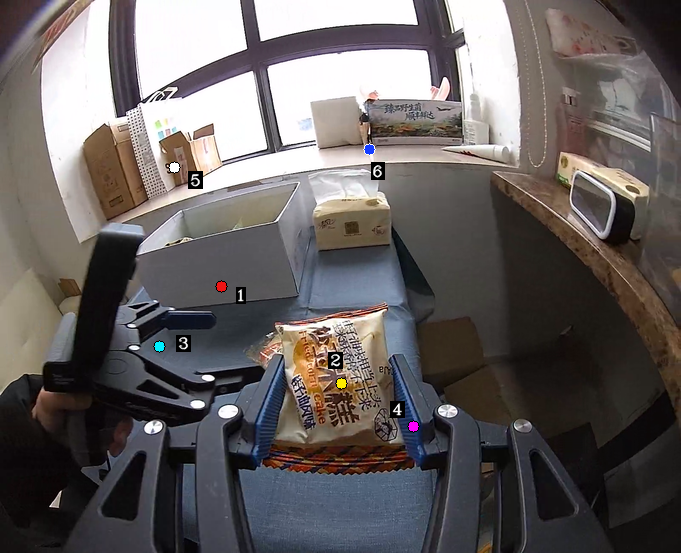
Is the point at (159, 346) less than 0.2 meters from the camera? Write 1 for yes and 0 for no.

0

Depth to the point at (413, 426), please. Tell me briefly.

0.072 meters, roughly.

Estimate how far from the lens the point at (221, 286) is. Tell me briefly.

Depth: 0.374 meters.

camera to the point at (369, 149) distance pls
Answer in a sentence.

Its depth is about 0.661 meters.

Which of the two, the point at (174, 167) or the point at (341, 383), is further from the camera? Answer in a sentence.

That would be the point at (174, 167).

